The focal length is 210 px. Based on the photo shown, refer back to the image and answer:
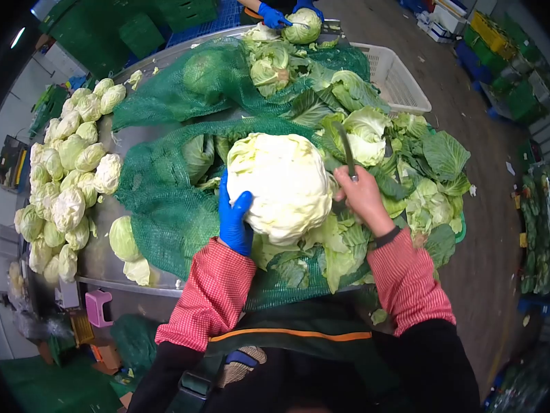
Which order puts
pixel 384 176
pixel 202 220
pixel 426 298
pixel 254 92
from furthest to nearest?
pixel 254 92
pixel 202 220
pixel 384 176
pixel 426 298

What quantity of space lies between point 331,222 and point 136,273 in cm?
61.1

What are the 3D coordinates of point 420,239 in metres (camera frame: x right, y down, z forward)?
(0.477, 0.102, 0.565)

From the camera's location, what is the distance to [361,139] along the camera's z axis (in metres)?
0.505

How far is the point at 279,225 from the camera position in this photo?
0.286 metres

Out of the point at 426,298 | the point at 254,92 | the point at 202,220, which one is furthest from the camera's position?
the point at 254,92

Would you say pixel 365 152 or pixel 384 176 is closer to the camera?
pixel 384 176

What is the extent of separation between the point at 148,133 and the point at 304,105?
0.597 m

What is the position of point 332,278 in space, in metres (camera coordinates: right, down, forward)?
(0.124, 0.155, 0.421)

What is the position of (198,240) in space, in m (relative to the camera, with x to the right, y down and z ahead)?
(-0.168, 0.074, 0.441)

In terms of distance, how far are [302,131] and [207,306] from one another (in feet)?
1.522

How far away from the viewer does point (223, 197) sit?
0.345 meters

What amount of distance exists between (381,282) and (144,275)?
633mm

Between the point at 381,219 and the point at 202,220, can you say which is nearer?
the point at 381,219

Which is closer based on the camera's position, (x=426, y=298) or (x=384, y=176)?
(x=426, y=298)

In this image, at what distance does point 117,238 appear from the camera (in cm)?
49.9

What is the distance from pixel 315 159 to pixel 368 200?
12.6 cm

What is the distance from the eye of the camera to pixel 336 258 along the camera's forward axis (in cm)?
45.1

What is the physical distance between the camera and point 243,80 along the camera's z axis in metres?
0.556

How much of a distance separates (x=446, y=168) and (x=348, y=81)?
16.23 inches

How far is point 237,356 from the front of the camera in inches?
7.76

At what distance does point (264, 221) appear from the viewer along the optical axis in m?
0.317

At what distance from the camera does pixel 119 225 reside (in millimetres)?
504
